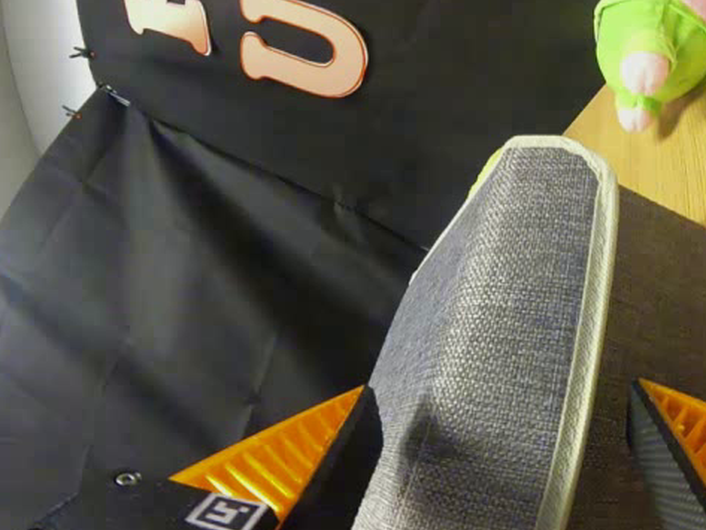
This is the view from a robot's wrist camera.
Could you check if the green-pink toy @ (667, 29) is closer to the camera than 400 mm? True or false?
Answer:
true
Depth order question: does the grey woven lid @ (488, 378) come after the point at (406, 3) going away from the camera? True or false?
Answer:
false
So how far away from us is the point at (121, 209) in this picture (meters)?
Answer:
The depth is 1.234 m.
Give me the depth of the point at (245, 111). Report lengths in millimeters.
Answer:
1127 mm or so.
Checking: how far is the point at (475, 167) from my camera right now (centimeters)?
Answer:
Around 96.5 cm.
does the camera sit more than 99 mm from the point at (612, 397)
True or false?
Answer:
true
